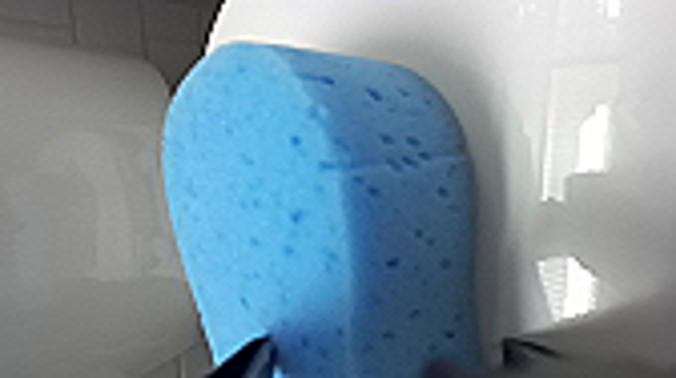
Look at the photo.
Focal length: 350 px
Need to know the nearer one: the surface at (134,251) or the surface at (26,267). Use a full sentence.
Comparing the surface at (134,251) and the surface at (26,267), the smaller distance from the camera belongs to the surface at (26,267).
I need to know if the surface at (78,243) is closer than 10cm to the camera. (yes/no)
No
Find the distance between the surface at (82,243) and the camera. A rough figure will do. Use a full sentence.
From the lens, the surface at (82,243) is about 25cm away.
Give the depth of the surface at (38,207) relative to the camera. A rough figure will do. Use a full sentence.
The camera sees the surface at (38,207) at a depth of 24cm.
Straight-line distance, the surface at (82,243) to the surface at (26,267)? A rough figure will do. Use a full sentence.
From the surface at (82,243) to the surface at (26,267) it is 3cm.
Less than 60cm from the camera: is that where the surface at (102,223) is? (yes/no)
Yes
